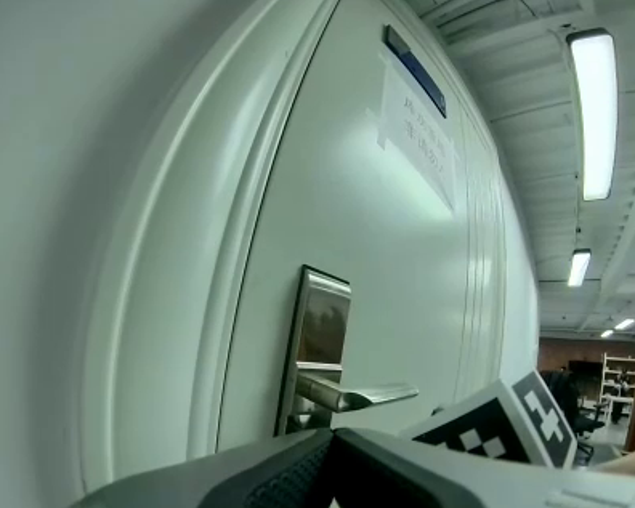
The point at (242, 411) has a depth from the camera of 18.6 cm.
The point at (347, 120) has a depth from the camera of 33.9 cm.
The point at (390, 451) has a depth from the camera of 6.1 cm.
The point at (350, 443) has a depth from the camera of 7.0 cm.
The point at (477, 156) has a depth from the camera of 78.5 cm.
The point at (491, 316) has a depth from the camera of 69.3 cm.
In this image, the depth of the point at (167, 350) is roughly 14.8 cm.
The point at (491, 316) and the point at (347, 120) sit about 75.7 cm from each other.
